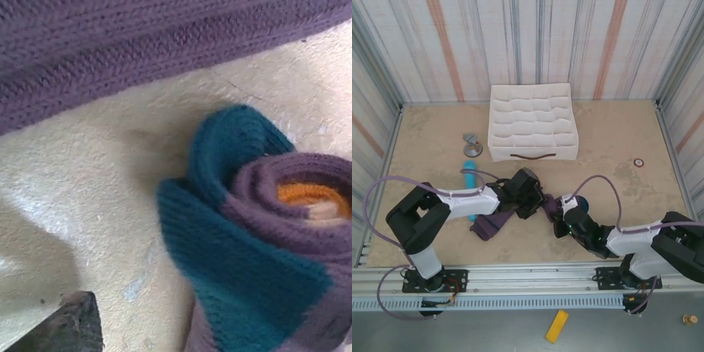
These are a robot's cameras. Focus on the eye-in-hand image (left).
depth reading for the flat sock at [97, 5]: 6.9 centimeters
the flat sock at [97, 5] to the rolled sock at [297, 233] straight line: 5.5 centimeters
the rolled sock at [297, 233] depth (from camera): 8.2 centimeters
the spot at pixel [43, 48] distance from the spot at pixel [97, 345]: 6.3 centimeters
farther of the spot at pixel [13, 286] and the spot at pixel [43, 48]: the spot at pixel [13, 286]
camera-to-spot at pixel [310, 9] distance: 8.5 centimeters
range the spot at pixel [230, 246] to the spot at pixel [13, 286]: 5.0 centimeters
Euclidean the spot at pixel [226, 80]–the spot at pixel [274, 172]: 2.6 centimeters
